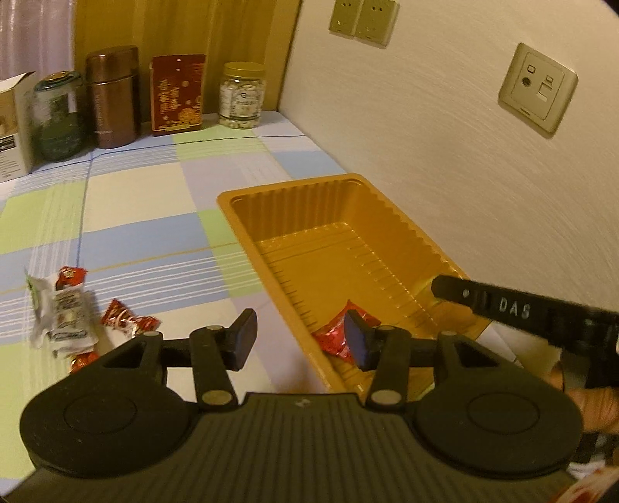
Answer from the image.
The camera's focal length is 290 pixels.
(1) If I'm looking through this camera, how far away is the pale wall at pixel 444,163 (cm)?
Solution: 35.7
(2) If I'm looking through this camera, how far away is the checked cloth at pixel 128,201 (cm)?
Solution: 36.5
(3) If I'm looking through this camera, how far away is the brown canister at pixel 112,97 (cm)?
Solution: 39.5
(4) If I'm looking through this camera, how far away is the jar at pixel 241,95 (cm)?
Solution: 53.0
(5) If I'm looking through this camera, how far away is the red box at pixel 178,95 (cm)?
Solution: 47.0
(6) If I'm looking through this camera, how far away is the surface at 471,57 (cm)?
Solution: 26.5
